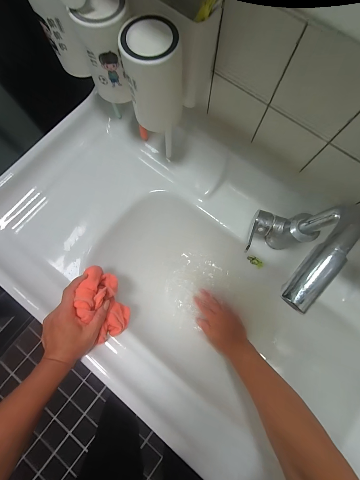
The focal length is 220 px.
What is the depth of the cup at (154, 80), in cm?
28.9
